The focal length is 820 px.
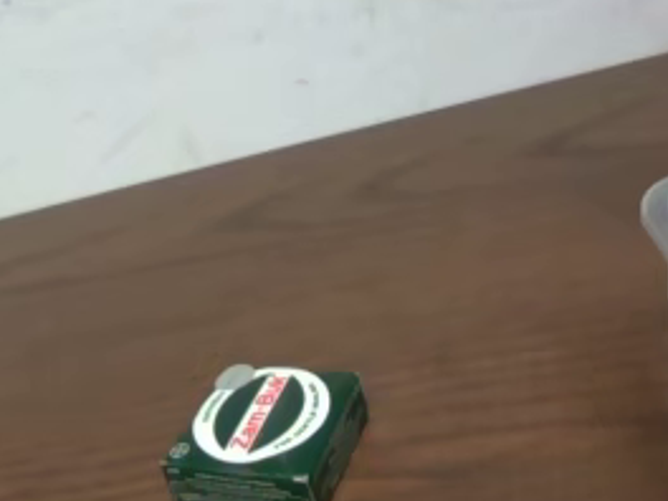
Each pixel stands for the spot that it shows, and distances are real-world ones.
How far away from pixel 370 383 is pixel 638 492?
0.122 meters

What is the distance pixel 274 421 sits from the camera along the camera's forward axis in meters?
0.317

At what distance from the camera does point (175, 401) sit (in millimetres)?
385

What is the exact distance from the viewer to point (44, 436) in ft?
1.250

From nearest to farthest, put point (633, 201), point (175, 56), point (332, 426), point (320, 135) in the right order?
point (332, 426)
point (633, 201)
point (175, 56)
point (320, 135)

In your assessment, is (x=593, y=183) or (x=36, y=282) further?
(x=36, y=282)

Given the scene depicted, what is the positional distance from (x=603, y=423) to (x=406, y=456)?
7.7 cm

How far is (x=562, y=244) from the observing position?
43.4cm

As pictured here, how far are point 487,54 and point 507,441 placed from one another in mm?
351

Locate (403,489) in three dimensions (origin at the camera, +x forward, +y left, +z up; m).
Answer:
(0.312, -0.026, -0.092)

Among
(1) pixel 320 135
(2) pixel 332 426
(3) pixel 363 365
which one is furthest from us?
(1) pixel 320 135

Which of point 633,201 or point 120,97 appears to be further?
point 120,97

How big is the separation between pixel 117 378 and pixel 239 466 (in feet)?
0.435

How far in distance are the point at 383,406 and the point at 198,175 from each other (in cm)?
30.6

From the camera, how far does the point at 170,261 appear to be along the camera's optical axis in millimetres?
502

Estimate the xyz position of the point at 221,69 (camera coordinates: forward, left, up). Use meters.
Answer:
(0.584, 0.080, 0.126)

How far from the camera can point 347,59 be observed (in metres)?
0.591

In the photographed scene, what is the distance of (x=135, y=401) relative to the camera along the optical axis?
39.1 cm

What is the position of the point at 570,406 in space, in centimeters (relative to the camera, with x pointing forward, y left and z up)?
(33.4, -9.4, -6.3)

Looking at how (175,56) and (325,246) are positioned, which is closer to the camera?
(325,246)

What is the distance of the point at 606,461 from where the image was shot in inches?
12.04

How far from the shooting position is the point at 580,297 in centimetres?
39.4

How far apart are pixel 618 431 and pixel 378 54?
35.2 cm
